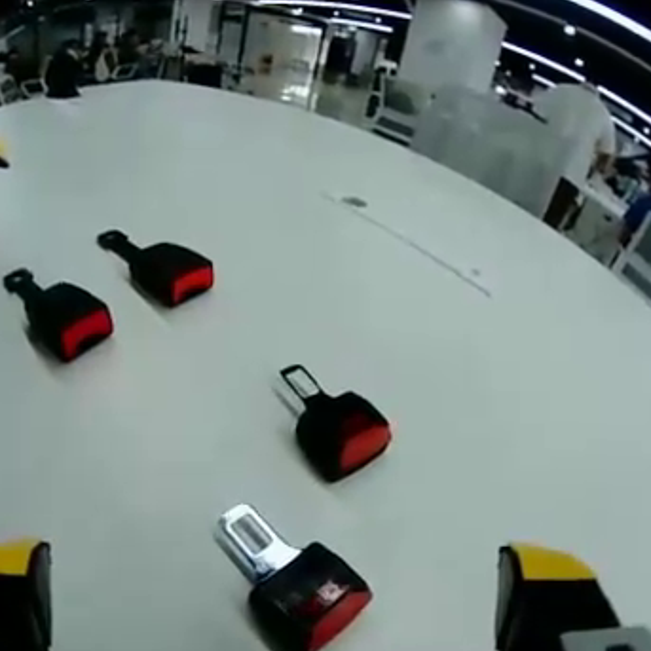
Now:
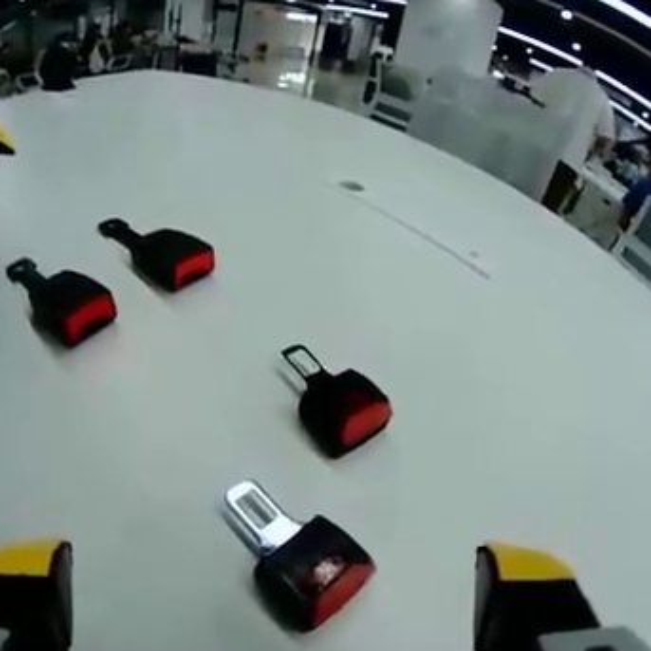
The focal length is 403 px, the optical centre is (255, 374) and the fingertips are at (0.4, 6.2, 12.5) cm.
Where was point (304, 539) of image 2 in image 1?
[300, 566]
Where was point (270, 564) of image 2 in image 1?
[265, 590]
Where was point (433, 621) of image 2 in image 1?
[432, 648]
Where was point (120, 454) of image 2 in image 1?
[113, 472]
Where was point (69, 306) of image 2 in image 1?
[65, 320]
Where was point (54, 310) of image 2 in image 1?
[50, 323]
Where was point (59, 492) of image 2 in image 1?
[51, 506]
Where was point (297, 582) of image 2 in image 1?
[292, 608]
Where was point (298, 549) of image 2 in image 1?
[294, 575]
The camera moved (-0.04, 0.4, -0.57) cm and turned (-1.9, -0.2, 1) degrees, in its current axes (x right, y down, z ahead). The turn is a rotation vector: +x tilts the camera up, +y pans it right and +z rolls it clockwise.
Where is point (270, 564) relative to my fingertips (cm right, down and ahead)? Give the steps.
Match in image 1: (265, 590)
Lens distortion: too large to triangulate
Depth by eye ≈ 17.9 cm
Right of the camera ≈ 0.7 cm
Down from the camera ≈ 9.2 cm
From the fingertips = (right, down, depth) - fingertips = (0.7, 9.2, 17.9) - (0.4, 6.2, 12.5) = (0.3, 3.0, 5.4) cm
Between the fingers? no
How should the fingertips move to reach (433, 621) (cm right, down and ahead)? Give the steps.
Match in image 1: (432, 648)
Lens distortion: too large to triangulate
Depth by eye ≈ 18.0 cm
Right of the camera ≈ 10.1 cm
Down from the camera ≈ 14.0 cm
From the fingertips = (right, down, depth) - fingertips = (10.1, 14.0, 18.0) - (0.4, 6.2, 12.5) = (9.7, 7.8, 5.5) cm
Between the fingers? no
